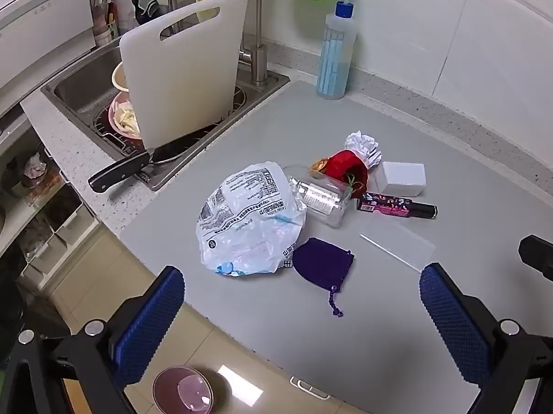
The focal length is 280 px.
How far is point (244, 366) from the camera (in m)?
0.932
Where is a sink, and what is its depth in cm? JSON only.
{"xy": [79, 89], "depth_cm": 72.5}
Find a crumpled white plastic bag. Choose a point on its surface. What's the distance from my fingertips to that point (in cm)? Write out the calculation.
Where the fingertips would meet: at (298, 262), depth ≈ 13.1 cm
Crumpled white plastic bag: at (250, 218), depth ≈ 33.2 cm
Ahead = object depth - fingertip depth = 33.2 - 13.1 = 20.1 cm
Right of the fingertips ≈ -5.8 cm
Down from the fingertips ≈ 0.0 cm
Distance = √(ahead² + right² + down²) = √(20.1² + (-5.8)² + 0.0²) = 20.9 cm
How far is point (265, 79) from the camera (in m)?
0.613
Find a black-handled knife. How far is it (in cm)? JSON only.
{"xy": [118, 172], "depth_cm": 37.4}
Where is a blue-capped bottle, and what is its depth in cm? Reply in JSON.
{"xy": [337, 52], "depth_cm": 49.8}
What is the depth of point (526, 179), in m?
0.487
